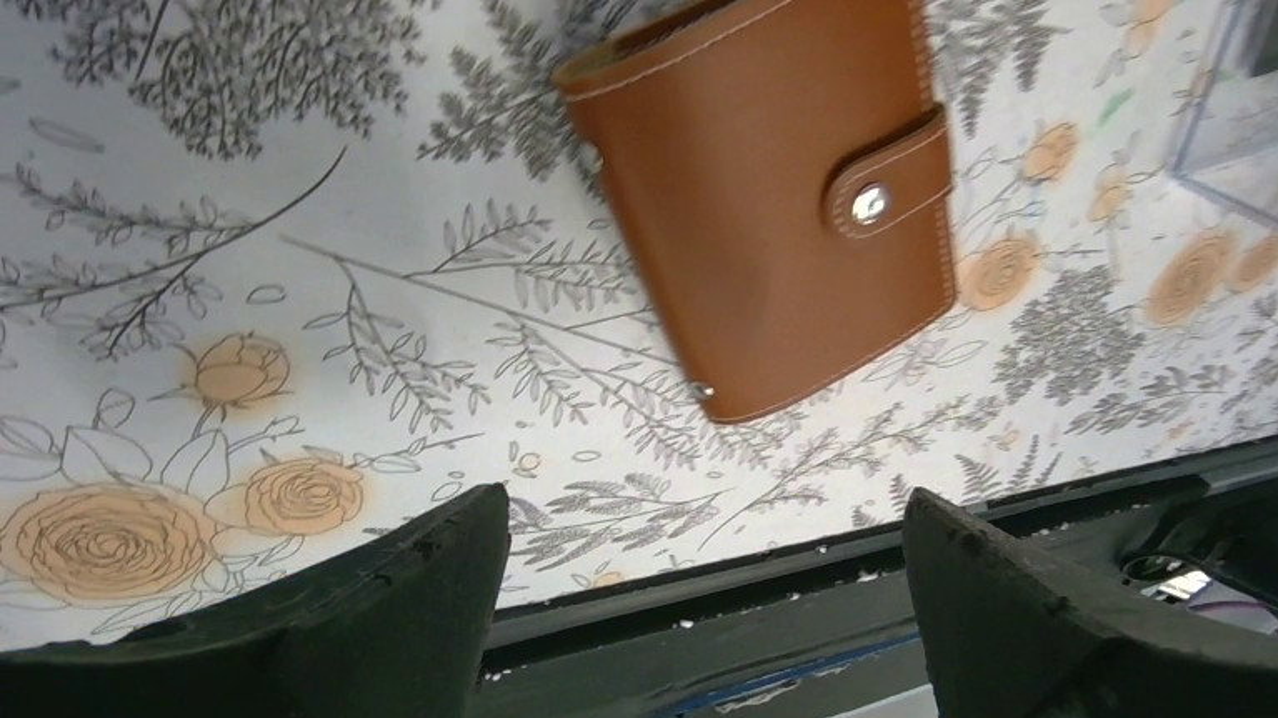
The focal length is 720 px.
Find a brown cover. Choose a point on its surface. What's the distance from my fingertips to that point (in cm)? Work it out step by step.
Where the fingertips would meet: at (699, 498), depth ~ 14.9 cm
Brown cover: at (752, 107), depth ~ 14.6 cm
Ahead = object depth - fingertip depth = 14.6 - 14.9 = -0.3 cm
Right of the fingertips ~ 1.1 cm
Down from the fingertips ~ -8.0 cm
Distance = sqrt(ahead**2 + right**2 + down**2) = sqrt((-0.3)**2 + 1.1**2 + (-8.0)**2) = 8.1 cm
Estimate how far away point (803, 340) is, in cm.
19.0
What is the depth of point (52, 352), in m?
0.138
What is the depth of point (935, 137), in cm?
16.7
